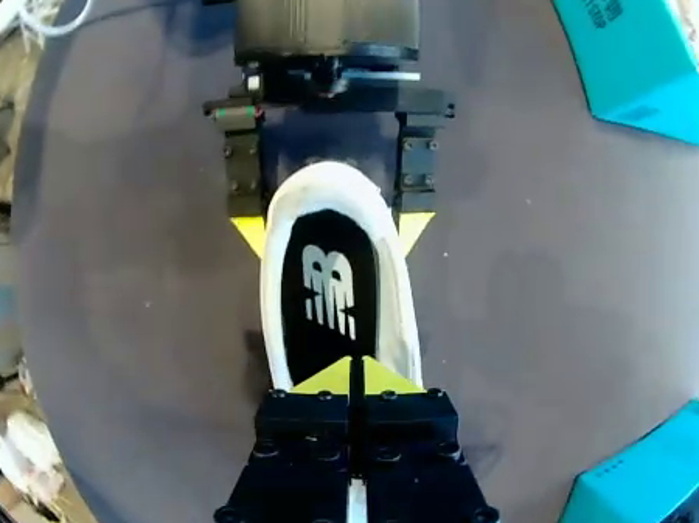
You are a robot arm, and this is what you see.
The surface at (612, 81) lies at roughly nineteen centimetres from the camera.
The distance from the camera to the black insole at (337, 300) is twenty centimetres.
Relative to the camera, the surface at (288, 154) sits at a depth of twenty-three centimetres.
